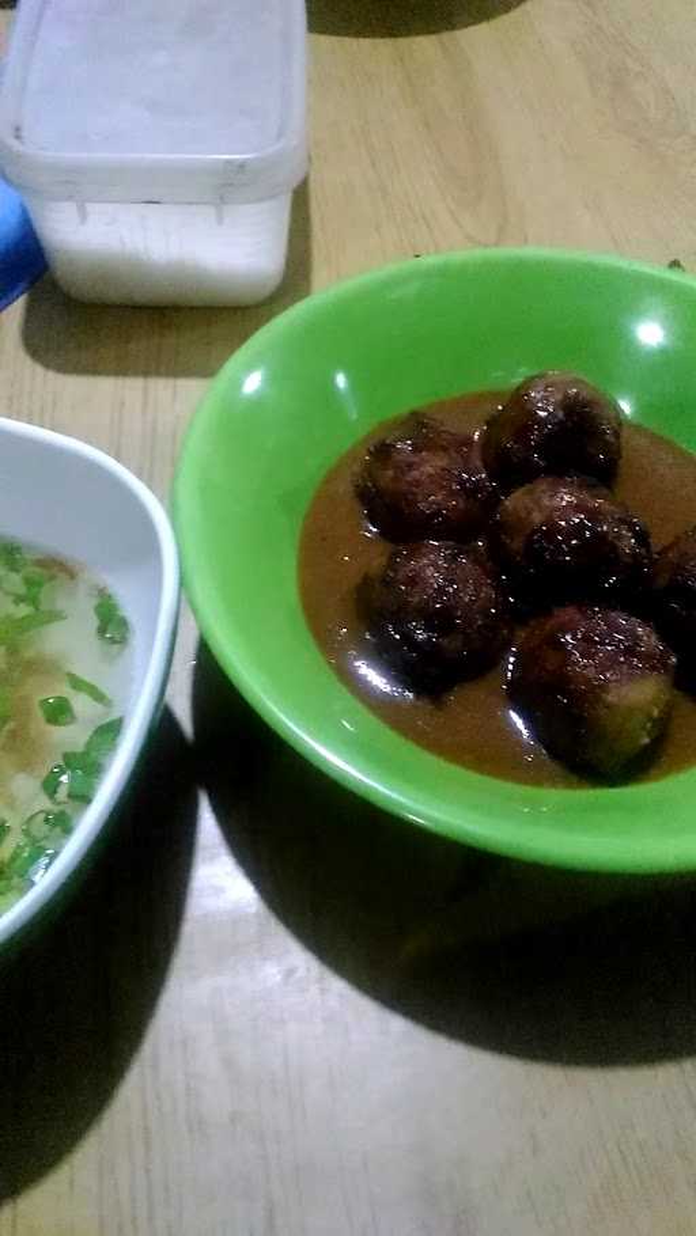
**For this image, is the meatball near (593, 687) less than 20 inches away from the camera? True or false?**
true

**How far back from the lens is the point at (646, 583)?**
16.5 inches

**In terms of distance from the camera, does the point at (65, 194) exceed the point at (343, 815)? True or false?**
true

